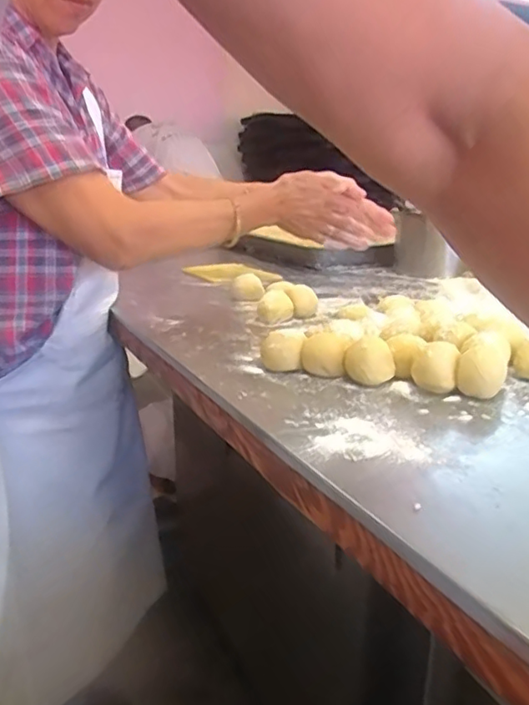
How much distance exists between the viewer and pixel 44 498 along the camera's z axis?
0.714 metres

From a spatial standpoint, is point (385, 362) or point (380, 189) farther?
point (380, 189)

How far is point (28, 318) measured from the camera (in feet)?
2.210

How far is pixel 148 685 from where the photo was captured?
1.164 meters

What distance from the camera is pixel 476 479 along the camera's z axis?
1.087 feet

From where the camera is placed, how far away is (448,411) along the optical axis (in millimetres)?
426

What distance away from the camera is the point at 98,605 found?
2.754 ft

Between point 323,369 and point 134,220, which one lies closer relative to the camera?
point 323,369

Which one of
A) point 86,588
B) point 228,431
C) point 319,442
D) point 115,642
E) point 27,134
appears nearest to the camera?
point 319,442

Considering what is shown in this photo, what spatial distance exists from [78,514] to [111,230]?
38.2 centimetres

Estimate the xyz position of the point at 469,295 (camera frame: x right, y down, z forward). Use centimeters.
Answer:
(28.8, -8.0, 82.3)

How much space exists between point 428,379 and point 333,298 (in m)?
0.364

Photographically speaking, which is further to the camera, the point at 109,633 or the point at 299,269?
the point at 299,269

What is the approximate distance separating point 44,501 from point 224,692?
2.152ft

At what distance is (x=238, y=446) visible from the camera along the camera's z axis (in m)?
0.442

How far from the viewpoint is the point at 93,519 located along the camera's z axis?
80.7 cm

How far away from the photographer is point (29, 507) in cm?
69.2

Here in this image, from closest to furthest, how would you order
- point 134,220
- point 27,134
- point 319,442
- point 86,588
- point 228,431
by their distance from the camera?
point 319,442 → point 228,431 → point 27,134 → point 134,220 → point 86,588

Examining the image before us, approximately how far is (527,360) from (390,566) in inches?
11.11

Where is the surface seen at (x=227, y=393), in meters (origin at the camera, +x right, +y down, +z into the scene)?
(-0.029, 0.032, 0.462)

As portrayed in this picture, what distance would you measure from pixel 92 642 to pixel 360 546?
2.200ft

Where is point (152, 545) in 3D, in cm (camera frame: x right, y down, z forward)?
(-19.3, 33.2, 100.4)

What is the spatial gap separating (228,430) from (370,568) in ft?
0.580
